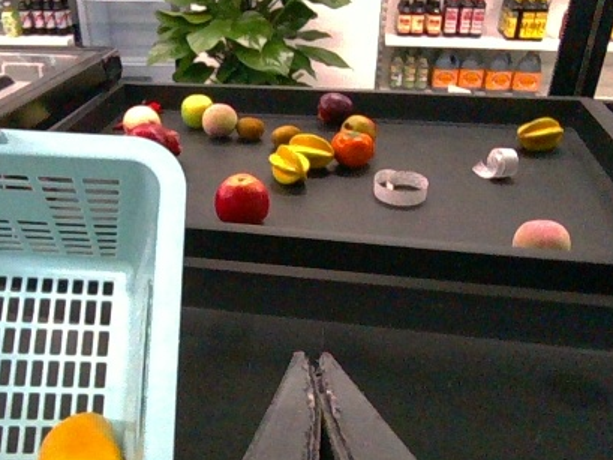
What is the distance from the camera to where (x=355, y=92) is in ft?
4.89

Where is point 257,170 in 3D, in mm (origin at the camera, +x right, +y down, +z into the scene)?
(-102, -122, 1216)

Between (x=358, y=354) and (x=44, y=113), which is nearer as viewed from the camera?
(x=358, y=354)

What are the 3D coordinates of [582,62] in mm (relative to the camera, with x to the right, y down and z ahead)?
(766, -469, 1740)

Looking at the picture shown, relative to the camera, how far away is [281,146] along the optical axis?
1.20 meters

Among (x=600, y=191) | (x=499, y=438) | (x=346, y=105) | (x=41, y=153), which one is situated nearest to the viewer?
(x=41, y=153)

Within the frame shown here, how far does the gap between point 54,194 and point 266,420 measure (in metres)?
0.38

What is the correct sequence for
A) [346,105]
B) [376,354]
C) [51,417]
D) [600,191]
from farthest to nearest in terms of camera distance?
[346,105] → [600,191] → [376,354] → [51,417]

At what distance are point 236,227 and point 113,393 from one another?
17.01 inches

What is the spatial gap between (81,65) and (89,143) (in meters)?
1.17

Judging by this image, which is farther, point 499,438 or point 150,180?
point 499,438

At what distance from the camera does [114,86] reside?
1539mm

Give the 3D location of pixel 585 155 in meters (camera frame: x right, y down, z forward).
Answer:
(0.590, -0.160, 1.328)

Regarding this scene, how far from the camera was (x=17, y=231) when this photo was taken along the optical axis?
46.4 centimetres

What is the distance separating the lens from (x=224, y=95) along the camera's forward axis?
1.52m

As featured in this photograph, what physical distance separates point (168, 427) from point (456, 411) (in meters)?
0.43

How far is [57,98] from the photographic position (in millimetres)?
1301

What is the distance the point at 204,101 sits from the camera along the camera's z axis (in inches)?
55.67

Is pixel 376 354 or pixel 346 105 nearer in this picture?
pixel 376 354

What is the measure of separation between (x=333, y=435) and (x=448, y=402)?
0.65 meters

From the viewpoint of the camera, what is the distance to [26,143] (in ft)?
1.20

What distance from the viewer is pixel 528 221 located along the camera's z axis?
1074 millimetres

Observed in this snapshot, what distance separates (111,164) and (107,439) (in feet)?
0.69
